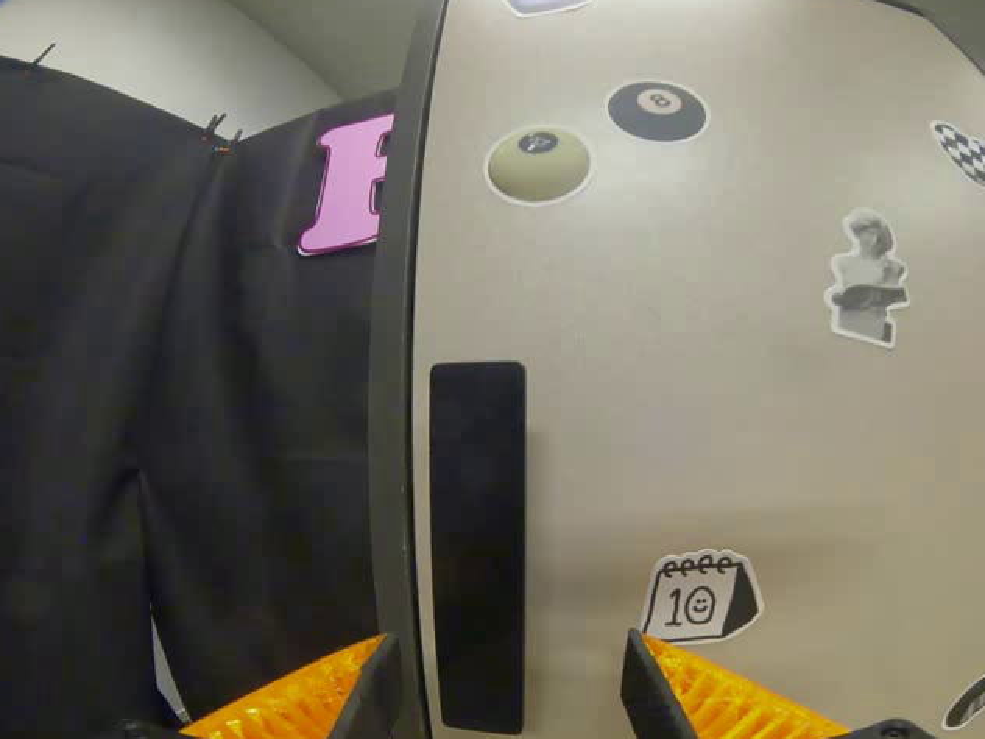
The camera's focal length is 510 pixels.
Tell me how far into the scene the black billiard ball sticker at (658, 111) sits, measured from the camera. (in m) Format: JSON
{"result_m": 0.169}
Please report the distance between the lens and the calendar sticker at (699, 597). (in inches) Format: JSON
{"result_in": 6.8}
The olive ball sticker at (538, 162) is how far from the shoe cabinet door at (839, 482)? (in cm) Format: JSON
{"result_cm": 18.5}
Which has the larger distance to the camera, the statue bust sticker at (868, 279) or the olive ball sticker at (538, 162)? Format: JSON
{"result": "olive ball sticker"}
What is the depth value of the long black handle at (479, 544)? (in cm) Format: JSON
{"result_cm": 15.4}
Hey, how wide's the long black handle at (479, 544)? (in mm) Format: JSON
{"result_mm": 30}
